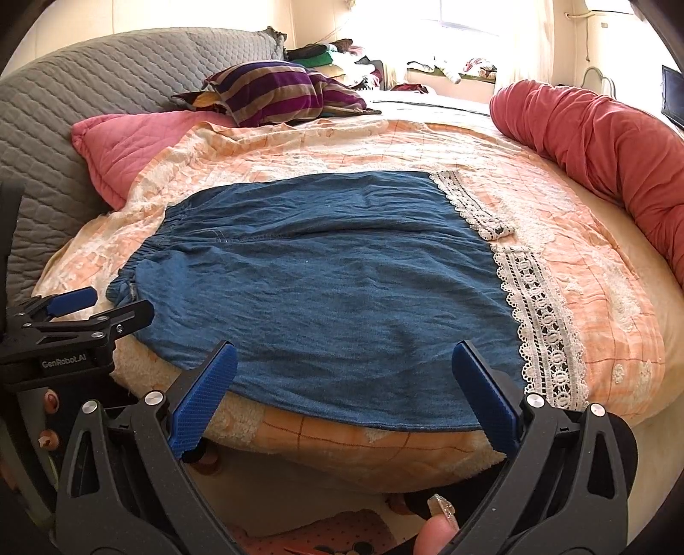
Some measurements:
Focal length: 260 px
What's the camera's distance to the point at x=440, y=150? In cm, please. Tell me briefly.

56.8 centimetres from the camera.

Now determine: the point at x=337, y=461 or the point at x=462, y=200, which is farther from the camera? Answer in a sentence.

It would be the point at x=462, y=200.

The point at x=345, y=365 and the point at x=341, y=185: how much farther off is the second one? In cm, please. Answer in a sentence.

The point at x=341, y=185 sits 22.3 centimetres further back.

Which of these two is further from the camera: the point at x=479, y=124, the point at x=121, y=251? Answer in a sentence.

I'd go with the point at x=479, y=124.

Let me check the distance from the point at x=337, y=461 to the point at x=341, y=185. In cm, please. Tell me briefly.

~37.7 centimetres

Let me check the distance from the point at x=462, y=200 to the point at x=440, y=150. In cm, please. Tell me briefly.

Around 26.1 centimetres.

